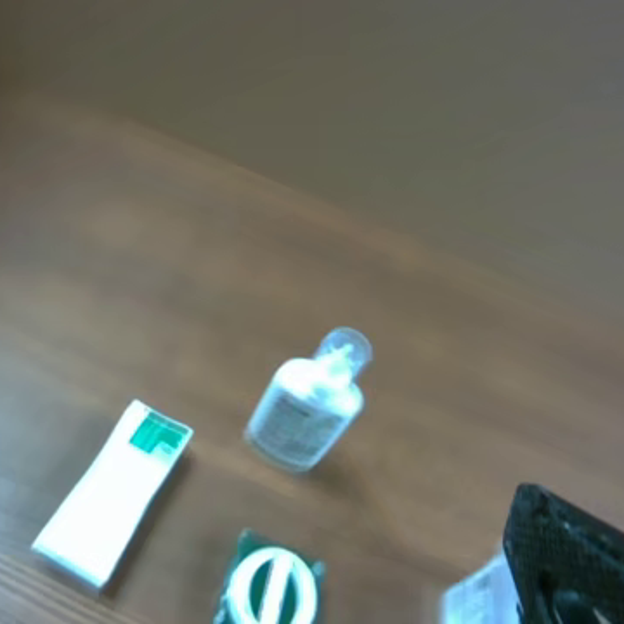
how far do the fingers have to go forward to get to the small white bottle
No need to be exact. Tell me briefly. Roughly 25 centimetres.
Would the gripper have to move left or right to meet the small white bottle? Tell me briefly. My answer: right.
